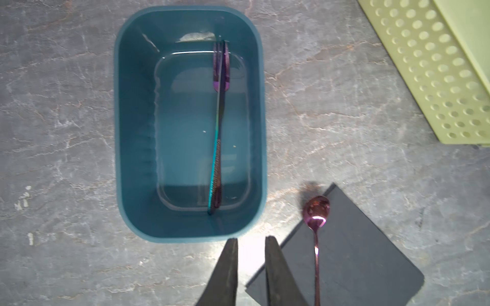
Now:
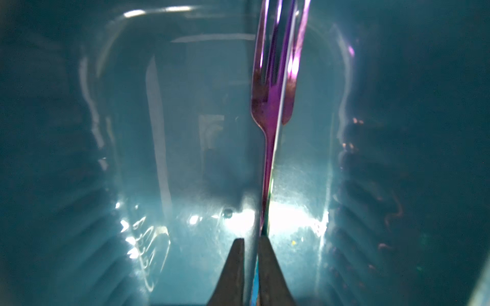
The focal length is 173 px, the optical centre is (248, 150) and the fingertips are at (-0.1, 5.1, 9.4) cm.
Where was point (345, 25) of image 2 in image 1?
[240, 52]
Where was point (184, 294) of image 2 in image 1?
[180, 178]
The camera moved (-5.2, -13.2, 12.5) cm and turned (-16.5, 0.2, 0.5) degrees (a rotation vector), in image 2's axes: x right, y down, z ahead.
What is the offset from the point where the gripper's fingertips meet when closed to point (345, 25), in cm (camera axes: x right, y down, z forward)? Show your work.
Same point in image 1: (240, 52)
Lens distortion: small
Without the rotation = (240, 52) rotated by (16.5, -0.2, -0.5) degrees = (236, -29)
Parallax in x = 236 - 345 = -109 px
Pixels from centre = 236 - 248 = -12 px
Depth = (focal length * move right - pixels from centre * move ahead) / parallax = (173 * (-5.2) - (-12) * 12.5) / (-109) = (-899.6 - (-150)) / (-109) = -749.6 / (-109) = 6.9 cm
Right of the camera: about 3.9 cm
Down from the camera: about -4.7 cm
From the fingertips = (right, down, depth) - fingertips = (3.9, -4.7, 6.9) - (-0.1, 5.1, 9.4) = (4.0, -9.8, -2.5) cm
If I closed now, would that point be between the fingertips? no
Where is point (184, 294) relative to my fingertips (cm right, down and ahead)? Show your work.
Same point in image 1: (180, 178)
Lens distortion: small
Without the rotation = (180, 178) rotated by (16.5, -0.2, -0.5) degrees = (180, 128)
Parallax in y = 128 - 294 = -166 px
Pixels from centre = 128 - 150 = -22 px
Depth = (focal length * move down - pixels from centre * move ahead) / parallax = (173 * (-13.2) - (-22) * 12.5) / (-166) = (-2283.6 - (-275)) / (-166) = -2008.6 / (-166) = 12.1 cm
Right of the camera: about -4.4 cm
Down from the camera: about 9.5 cm
From the fingertips = (right, down, depth) - fingertips = (-4.4, 9.5, 12.1) - (-0.1, 5.1, 9.4) = (-4.3, 4.4, 2.7) cm
If I closed now, would that point be between the fingertips? no
